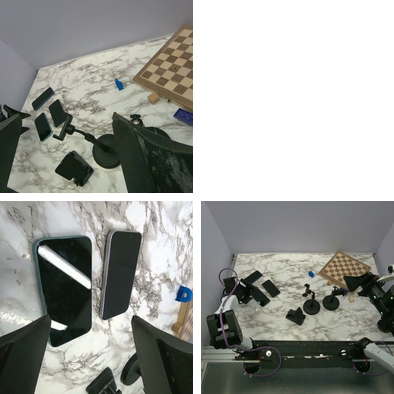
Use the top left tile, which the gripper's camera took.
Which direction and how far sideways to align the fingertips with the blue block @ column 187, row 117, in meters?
Roughly 0.332 meters to the right.
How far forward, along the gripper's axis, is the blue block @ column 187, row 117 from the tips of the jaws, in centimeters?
Roughly 15.7 centimeters ahead of the tips.
